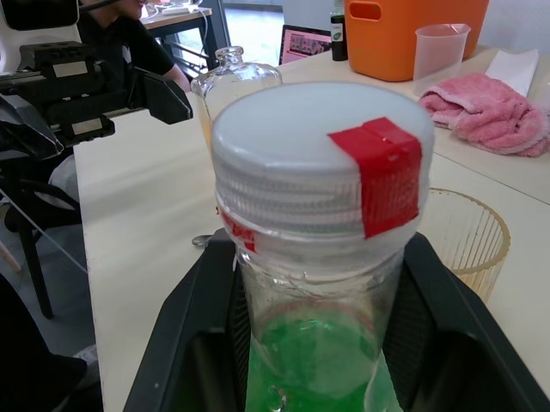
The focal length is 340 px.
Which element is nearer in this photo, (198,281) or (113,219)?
(198,281)

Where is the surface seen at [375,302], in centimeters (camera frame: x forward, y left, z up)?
(6.6, -2.0, -1.9)

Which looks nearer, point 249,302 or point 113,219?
point 249,302

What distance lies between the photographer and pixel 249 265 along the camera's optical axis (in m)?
0.064

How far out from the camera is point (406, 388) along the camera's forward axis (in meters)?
0.066

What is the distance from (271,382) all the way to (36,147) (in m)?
0.140

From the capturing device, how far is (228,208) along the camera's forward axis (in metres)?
0.060

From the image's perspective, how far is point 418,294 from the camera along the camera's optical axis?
0.062 metres

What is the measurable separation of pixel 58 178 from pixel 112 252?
825 millimetres

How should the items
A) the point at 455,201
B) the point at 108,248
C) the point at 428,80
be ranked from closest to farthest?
the point at 455,201 < the point at 108,248 < the point at 428,80

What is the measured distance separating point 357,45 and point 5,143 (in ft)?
1.913

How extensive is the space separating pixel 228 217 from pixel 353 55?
652 mm

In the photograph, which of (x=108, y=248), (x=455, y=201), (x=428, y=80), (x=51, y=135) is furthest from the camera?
(x=428, y=80)

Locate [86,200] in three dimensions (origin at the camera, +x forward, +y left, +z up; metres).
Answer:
(0.398, 0.225, 0.004)

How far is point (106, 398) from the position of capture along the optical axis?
8.33 inches

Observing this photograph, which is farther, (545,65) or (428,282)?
(545,65)

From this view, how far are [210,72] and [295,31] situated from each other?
850mm

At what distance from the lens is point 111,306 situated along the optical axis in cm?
26.9

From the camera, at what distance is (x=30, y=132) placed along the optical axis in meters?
0.140

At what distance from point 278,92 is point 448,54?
1.682 feet

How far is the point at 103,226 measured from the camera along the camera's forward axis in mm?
355

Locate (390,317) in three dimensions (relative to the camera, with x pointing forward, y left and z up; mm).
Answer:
(72, -25, -24)

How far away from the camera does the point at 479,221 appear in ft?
0.605
